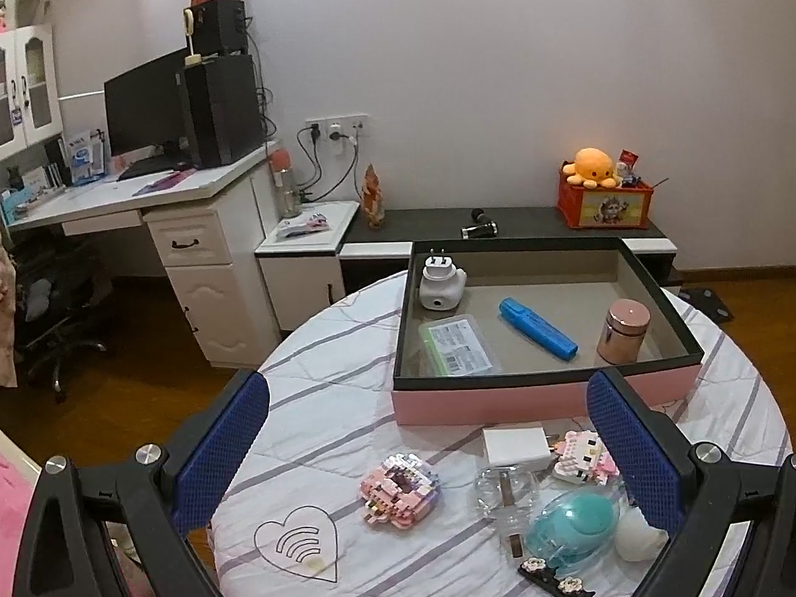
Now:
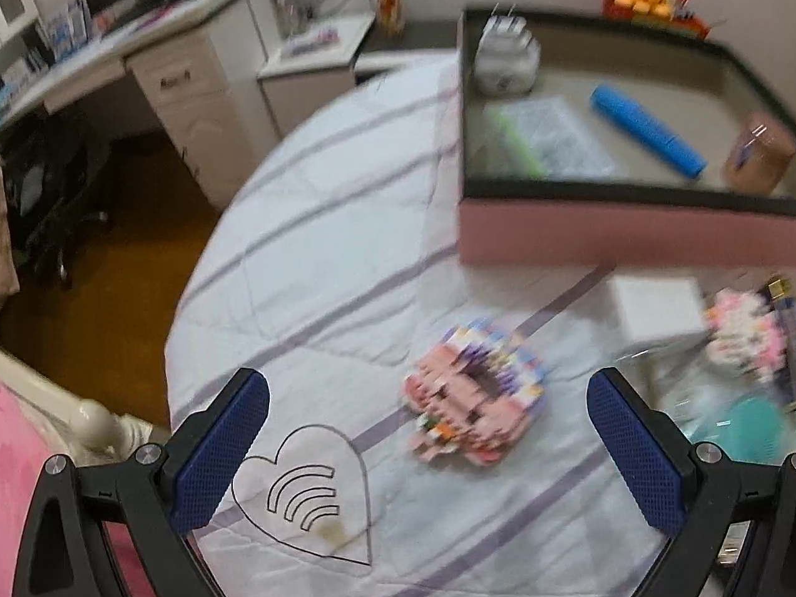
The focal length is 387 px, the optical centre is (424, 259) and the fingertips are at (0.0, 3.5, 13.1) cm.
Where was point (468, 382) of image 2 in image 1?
[393, 482]
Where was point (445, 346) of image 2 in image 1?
[382, 465]
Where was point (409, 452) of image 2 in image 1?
[362, 521]
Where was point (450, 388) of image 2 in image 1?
[383, 485]
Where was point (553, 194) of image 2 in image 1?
[449, 385]
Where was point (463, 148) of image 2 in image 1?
[397, 360]
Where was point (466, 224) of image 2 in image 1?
[397, 403]
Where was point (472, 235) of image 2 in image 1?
[401, 409]
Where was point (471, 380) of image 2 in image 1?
[395, 481]
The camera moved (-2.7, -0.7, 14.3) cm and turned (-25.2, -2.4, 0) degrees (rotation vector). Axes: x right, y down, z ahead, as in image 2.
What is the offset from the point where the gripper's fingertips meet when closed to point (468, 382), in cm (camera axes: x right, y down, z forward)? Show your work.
In image 1: (393, 482)
Lens distortion: too large to triangulate
Depth ≈ 14.2 cm
Right of the camera ≈ 1.7 cm
Down from the camera ≈ 4.7 cm
From the fingertips = (right, down, depth) − fingertips = (1.7, 4.7, 14.2) − (0.0, 3.5, 13.1) = (1.7, 1.2, 1.1) cm
Between the fingers? maybe
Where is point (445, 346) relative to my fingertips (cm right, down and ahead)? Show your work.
In image 1: (382, 465)
Lens distortion: too large to triangulate
Depth ≈ 15.3 cm
Right of the camera = (x − centre x) × depth / focal length = (445 − 424) × 15.3 / 387 = 0.8 cm
Down from the camera = (y − centre y) × depth / focal length = (346 − 259) × 15.3 / 387 = 3.4 cm
From the fingertips = (right, down, depth) − fingertips = (0.8, 3.4, 15.3) − (0.0, 3.5, 13.1) = (0.8, -0.1, 2.2) cm
Between the fingers? no
